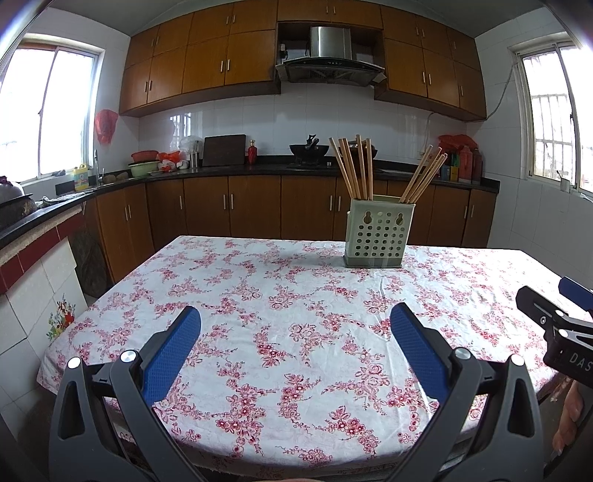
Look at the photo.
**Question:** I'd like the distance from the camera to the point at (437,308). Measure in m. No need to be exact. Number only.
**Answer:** 0.3

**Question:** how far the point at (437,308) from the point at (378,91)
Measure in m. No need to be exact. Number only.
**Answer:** 2.0

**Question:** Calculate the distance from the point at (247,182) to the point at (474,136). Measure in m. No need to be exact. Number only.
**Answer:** 2.3

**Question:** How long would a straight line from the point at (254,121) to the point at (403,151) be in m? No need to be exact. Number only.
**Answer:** 1.4

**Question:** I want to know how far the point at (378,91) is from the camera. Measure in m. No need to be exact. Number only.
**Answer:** 1.6

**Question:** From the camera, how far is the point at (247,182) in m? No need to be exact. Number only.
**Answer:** 1.5

